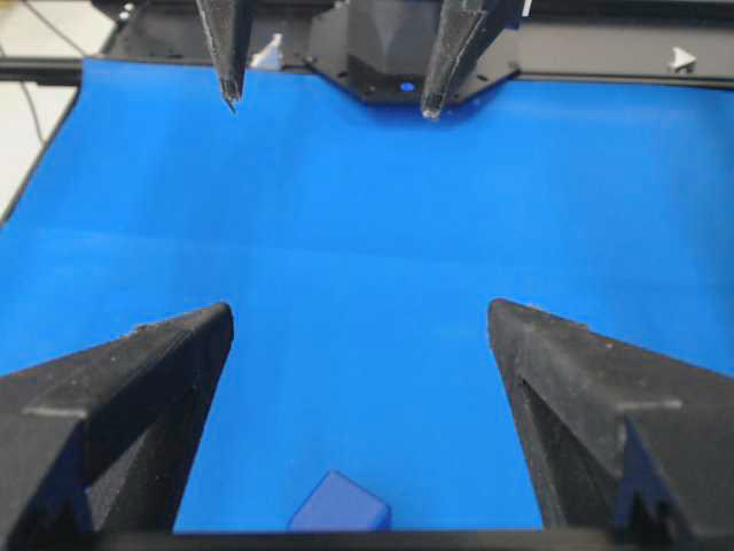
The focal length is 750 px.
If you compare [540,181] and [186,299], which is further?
[540,181]

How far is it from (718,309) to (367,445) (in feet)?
0.866

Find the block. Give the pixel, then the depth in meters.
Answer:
(341, 506), 0.365 meters

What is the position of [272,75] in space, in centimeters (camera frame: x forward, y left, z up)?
(69.6, 8.3, 19.7)

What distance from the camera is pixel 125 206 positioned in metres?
0.573

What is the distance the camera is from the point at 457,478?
423mm

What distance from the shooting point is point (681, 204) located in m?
0.578

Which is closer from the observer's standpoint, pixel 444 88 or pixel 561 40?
pixel 444 88

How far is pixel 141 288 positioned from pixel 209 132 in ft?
0.601

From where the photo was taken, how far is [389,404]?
45.5 centimetres

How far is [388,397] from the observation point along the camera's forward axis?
45.9 centimetres

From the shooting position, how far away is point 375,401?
1.500 ft

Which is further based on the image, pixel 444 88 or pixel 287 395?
pixel 287 395

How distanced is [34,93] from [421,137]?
1.183 ft

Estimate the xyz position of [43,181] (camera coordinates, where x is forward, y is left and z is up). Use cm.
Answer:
(59.1, 25.3, 8.3)

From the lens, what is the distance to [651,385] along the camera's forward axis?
9.2 centimetres

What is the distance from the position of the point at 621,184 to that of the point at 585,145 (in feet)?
0.171

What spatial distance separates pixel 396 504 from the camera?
16.17 inches
